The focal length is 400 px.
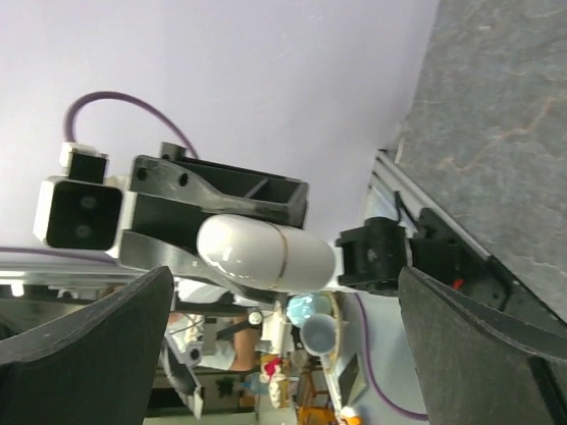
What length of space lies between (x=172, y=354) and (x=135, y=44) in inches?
20.47

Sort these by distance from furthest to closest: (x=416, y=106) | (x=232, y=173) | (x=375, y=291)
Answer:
(x=416, y=106)
(x=375, y=291)
(x=232, y=173)

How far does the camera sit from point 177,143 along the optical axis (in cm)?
69.5

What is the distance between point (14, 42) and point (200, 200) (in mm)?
579

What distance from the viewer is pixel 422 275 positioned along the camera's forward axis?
12.7 centimetres

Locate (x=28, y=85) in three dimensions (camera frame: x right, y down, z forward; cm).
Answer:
(-39.2, -19.6, 61.5)

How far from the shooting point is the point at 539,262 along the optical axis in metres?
0.377

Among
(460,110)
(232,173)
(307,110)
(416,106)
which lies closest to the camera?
(232,173)

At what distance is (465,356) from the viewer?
0.301ft

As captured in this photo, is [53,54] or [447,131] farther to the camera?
[53,54]

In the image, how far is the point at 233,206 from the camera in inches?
6.63

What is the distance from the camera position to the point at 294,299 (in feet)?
3.070

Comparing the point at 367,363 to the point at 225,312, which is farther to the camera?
the point at 367,363

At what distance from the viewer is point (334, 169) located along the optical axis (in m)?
0.766

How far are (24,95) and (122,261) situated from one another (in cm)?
54.2

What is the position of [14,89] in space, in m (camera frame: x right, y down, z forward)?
(-0.411, -0.189, 0.614)

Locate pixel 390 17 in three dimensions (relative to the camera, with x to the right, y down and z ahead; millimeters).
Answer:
(175, -320, 651)

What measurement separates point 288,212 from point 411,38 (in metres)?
0.632

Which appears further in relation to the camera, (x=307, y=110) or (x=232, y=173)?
(x=307, y=110)

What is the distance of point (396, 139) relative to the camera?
0.748 metres

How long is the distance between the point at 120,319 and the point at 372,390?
729 millimetres

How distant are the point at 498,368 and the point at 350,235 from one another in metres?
0.394

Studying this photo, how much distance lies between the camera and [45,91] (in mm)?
623
